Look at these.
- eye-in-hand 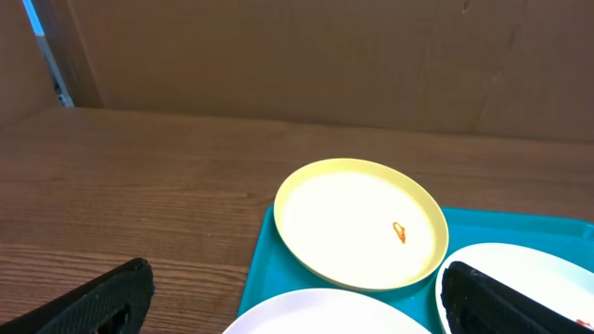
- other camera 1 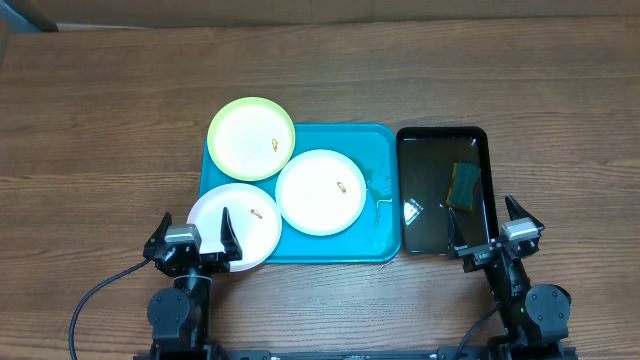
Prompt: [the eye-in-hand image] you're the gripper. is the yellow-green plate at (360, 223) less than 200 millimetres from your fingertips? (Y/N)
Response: N

